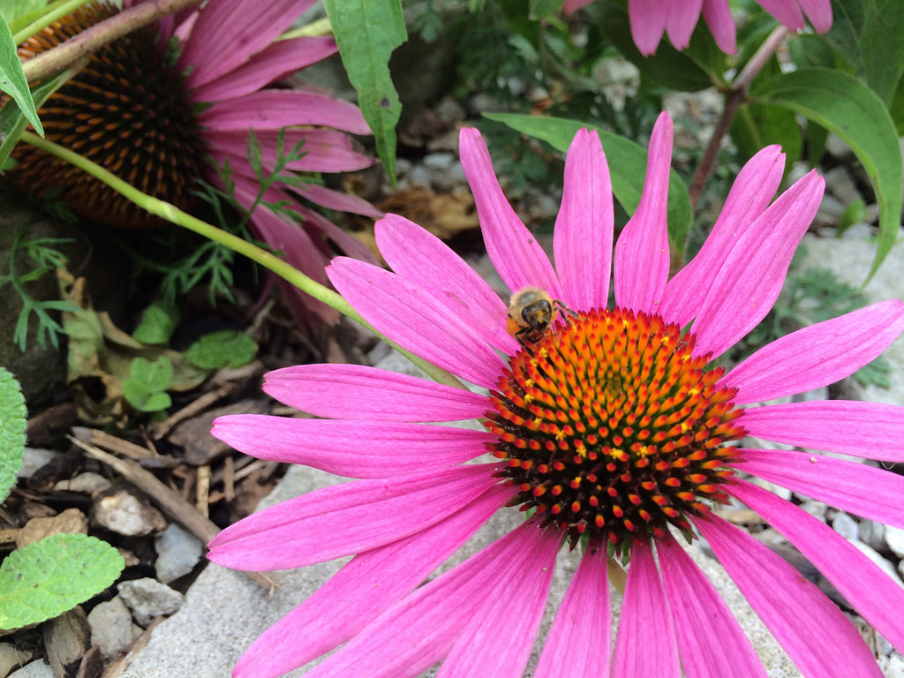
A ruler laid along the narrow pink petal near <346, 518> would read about four centimetres.
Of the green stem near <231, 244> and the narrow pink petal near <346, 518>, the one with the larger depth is the green stem.
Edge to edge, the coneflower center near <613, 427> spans four centimetres.
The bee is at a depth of sixteen centimetres.
